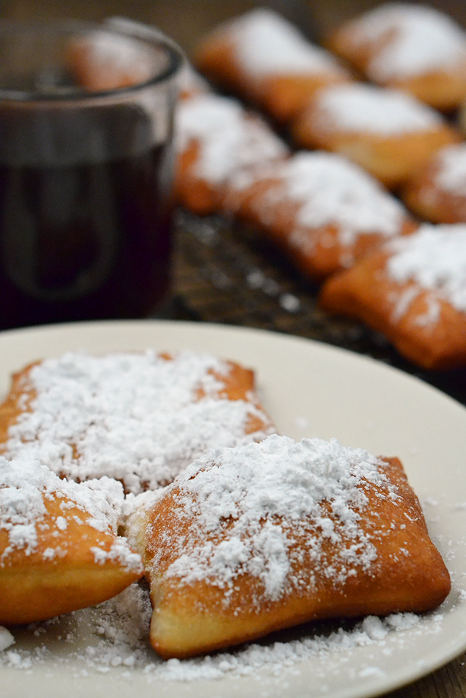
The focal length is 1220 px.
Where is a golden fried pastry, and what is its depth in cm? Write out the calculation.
Pixel: (282, 543)
Endpoints: (145, 563), (423, 523)
Apparent size = √((423 − 145)² + (563 − 523)²) = 281 px
Real size ≈ 6.7 cm
Distance = focal length × real size / apparent size = 1220 × 6.7 / 281 = 29.1 cm
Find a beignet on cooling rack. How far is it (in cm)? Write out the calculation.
Pixel: (317, 210)
Endpoints: (228, 190), (411, 230)
Apparent size = √((411 − 228)² + (230 − 190)²) = 187 px
Real size ≈ 8.4 cm
Distance = focal length × real size / apparent size = 1220 × 8.4 / 187 = 54.8 cm
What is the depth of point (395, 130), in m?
0.617
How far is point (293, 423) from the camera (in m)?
0.373
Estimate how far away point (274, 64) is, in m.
0.723
